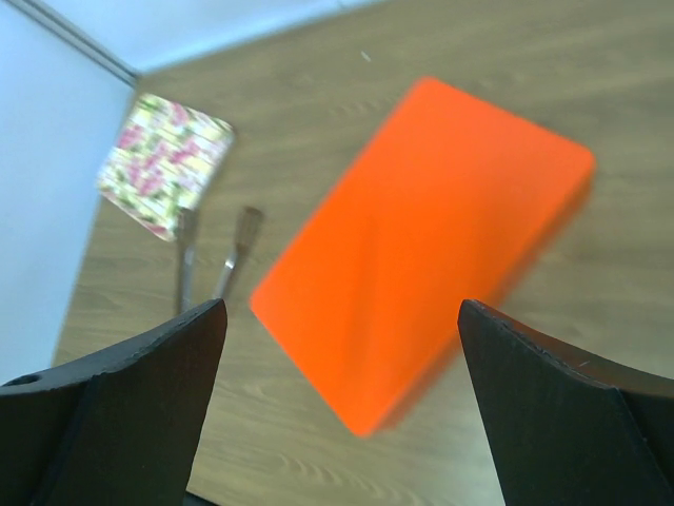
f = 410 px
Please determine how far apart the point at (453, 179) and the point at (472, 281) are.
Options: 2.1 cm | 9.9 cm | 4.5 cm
9.9 cm
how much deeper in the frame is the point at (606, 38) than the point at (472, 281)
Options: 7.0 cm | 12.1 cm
7.0 cm
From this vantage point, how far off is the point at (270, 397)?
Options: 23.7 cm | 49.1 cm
49.1 cm
